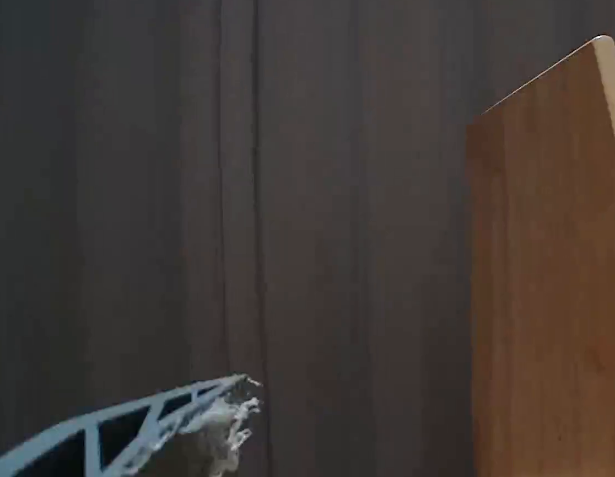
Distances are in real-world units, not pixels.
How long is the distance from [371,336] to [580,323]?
0.782m

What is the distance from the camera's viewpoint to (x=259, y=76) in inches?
41.99

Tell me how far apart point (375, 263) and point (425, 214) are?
0.140m

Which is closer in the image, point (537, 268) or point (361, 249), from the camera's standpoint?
point (537, 268)

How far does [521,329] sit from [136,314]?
2.695 ft

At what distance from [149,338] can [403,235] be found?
0.514 metres

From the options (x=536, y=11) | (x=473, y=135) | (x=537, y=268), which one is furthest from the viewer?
(x=536, y=11)

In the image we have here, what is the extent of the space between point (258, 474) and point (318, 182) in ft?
1.889

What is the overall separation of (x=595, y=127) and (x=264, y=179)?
83.8 cm

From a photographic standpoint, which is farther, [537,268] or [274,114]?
[274,114]

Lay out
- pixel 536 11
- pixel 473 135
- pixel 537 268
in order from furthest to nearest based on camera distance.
pixel 536 11, pixel 473 135, pixel 537 268

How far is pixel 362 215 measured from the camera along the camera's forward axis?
3.469 ft

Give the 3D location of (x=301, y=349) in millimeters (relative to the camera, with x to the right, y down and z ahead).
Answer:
(-19, 214, 1058)

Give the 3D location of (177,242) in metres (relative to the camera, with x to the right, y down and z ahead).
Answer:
(-0.243, 0.008, 1.057)

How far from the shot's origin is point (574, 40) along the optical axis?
104.7 centimetres

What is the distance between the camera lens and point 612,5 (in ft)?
3.403

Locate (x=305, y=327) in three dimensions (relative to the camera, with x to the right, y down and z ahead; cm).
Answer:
(-1.0, 17.2, 105.8)

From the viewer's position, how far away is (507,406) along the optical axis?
16.79 inches

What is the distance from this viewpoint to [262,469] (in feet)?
3.466

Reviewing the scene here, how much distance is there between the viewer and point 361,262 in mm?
1056

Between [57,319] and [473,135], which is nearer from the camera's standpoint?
[473,135]

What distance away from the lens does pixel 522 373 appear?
15.14 inches

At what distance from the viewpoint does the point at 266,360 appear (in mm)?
1059
